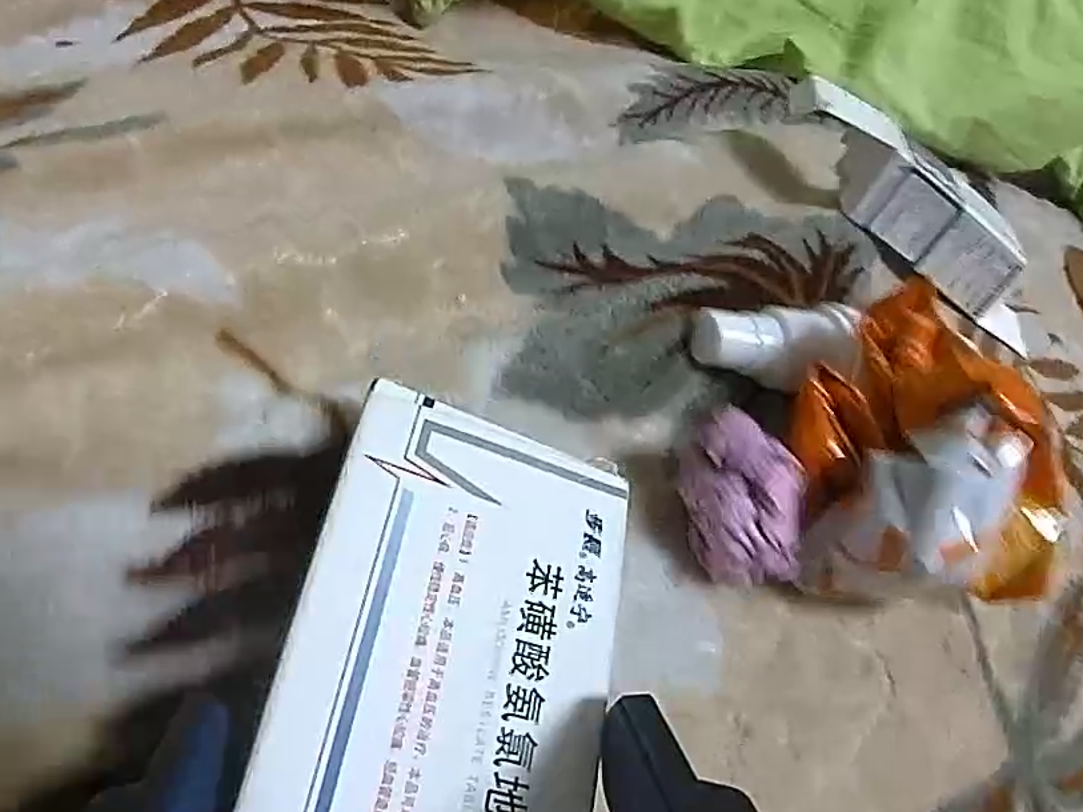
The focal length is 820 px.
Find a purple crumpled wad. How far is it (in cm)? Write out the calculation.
Location: (737, 498)
Endpoints: (739, 408), (739, 586)
Apparent size = 586 − 408 = 178 px
Physical size ≈ 3.6 cm
Depth = focal length × physical size / apparent size = 820 × 3.6 / 178 = 16.6 cm
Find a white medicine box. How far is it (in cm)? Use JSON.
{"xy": [409, 750], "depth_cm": 11.0}
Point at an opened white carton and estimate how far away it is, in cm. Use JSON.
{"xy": [930, 223], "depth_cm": 25.1}
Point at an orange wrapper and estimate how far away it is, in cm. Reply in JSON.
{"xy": [917, 440], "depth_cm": 14.0}
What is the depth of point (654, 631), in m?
0.15
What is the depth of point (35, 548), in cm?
12.9
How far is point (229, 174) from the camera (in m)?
0.20
